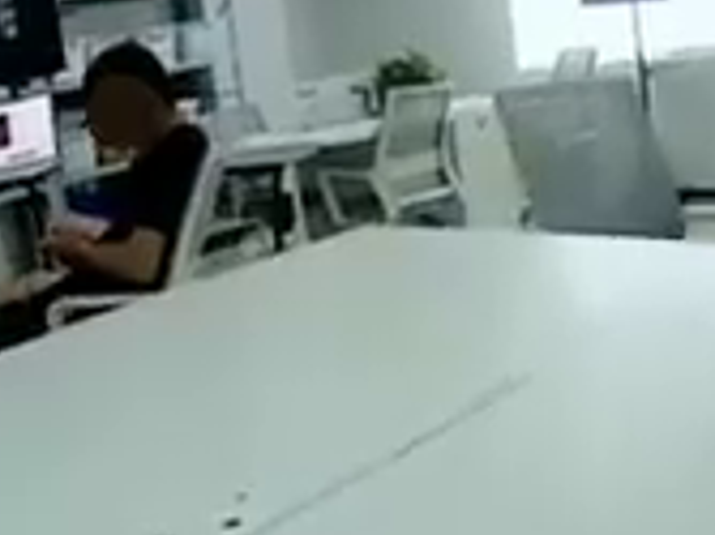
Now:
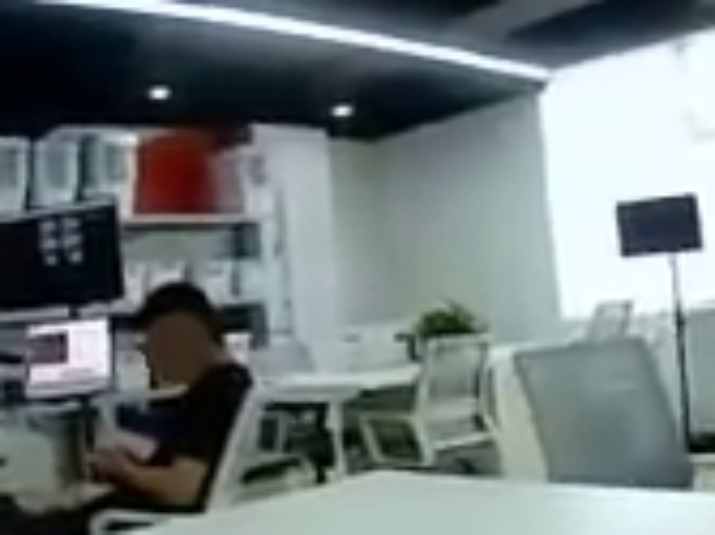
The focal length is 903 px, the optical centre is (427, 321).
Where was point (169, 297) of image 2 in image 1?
[112, 61]
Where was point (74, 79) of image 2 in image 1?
out of view
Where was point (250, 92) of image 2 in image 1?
out of view
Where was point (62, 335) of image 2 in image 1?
[2, 119]
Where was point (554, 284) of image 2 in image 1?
[510, 34]
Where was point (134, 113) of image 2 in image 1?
out of view
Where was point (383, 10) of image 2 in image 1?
out of view
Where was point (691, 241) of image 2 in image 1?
out of view
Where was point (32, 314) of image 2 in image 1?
out of view
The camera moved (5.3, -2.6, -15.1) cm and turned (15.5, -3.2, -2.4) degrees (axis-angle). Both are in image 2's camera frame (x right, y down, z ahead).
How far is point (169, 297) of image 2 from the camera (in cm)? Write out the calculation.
Same point in image 1: (112, 61)
Lens distortion: too large to triangulate
Depth ~ 240.4 cm
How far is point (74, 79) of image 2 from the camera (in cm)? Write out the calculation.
Same point in image 1: out of view, so can't triangulate
Depth ~ 512.5 cm
